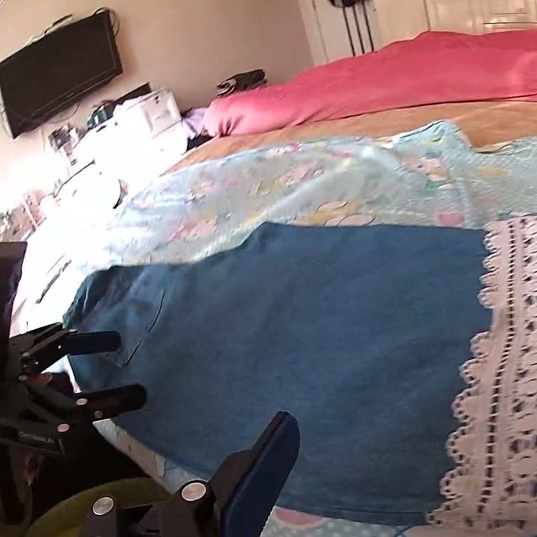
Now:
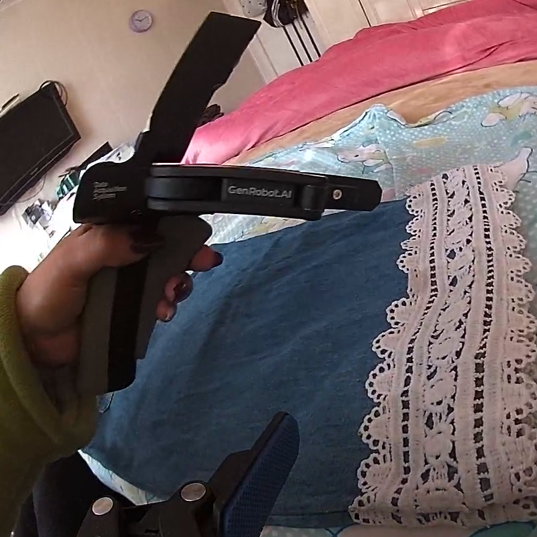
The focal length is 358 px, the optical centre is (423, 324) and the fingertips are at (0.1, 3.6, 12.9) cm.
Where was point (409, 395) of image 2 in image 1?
[496, 421]
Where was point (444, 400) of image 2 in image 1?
[533, 431]
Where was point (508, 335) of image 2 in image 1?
out of view
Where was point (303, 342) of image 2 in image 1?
[383, 351]
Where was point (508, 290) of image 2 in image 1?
out of view
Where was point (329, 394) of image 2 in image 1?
[417, 407]
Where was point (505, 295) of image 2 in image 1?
out of view
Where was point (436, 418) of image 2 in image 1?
[523, 445]
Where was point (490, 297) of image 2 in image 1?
out of view
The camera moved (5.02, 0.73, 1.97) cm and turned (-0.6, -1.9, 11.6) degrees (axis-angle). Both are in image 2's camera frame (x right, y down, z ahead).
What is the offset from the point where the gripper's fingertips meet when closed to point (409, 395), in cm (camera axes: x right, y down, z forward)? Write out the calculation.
In image 1: (496, 421)
Lens distortion: small
With the camera's turn undone = (496, 421) rotated by (0.6, 1.9, -11.6) degrees = (526, 400)
Disparity in x = 526 - 409 = 117 px
Pixels from centre = 526 - 423 = 103 px
Depth = (focal length * move right - pixels from centre * move ahead) / disparity = (358 * 5.02 - 103 * 1.97) / 117 = (1797.16 - 202.91) / 117 = 1594.25 / 117 = 13.6 cm
Right of the camera = (x - centre x) * depth / focal length = (409 - 423) * 13.6 / 358 = -0.5 cm
Down from the camera = (y - centre y) * depth / focal length = (395 - 324) * 13.6 / 358 = 2.7 cm
Offset = (right, down, depth) - fingertips = (-0.5, 2.7, 13.6) - (0.1, 3.6, 12.9) = (-0.6, -0.9, 0.7) cm
Is that point where the fingertips would close? maybe
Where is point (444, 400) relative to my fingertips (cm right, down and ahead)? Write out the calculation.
In image 1: (533, 431)
Lens distortion: too large to triangulate
Depth ~ 11.7 cm
Right of the camera = (x - centre x) * depth / focal length = (444 - 423) * 11.7 / 358 = 0.7 cm
Down from the camera = (y - centre y) * depth / focal length = (400 - 324) * 11.7 / 358 = 2.5 cm
Offset = (right, down, depth) - fingertips = (0.7, 2.5, 11.7) - (0.1, 3.6, 12.9) = (0.6, -1.1, -1.2) cm
Is that point where the fingertips would close? maybe
